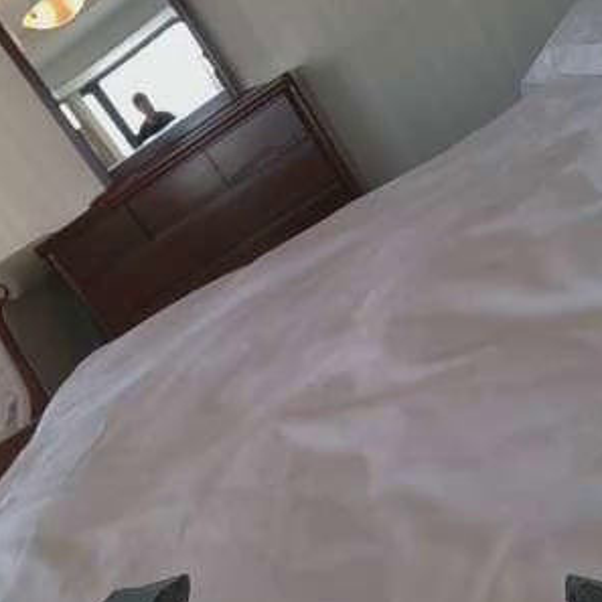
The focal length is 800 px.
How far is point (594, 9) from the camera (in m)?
1.30
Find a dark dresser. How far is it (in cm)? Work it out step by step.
Position in the image: (258, 171)
Opposite edges: (70, 284), (325, 130)
Size in the image = √((325 - 70)² + (284 - 130)²) = 298 px
Real size ≈ 113.8 cm
Distance = focal length · real size / size in the image = 800 · 113.8 / 298 = 305.5 cm
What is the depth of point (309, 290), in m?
1.00
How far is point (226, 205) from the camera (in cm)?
293.9
